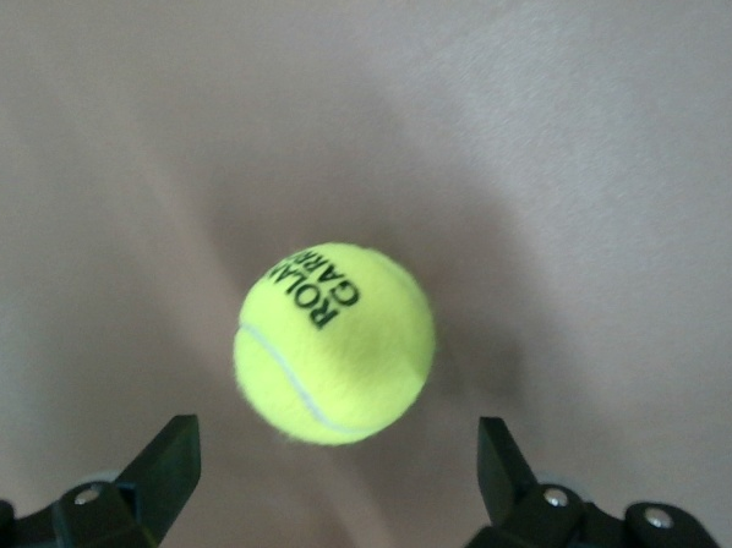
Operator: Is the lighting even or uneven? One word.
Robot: Uneven
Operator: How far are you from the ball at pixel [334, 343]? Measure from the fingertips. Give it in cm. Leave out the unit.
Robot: 4.5
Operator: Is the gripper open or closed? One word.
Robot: Open
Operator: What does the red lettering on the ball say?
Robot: The lettering is black; it reads "Roland Garros", partly visible.
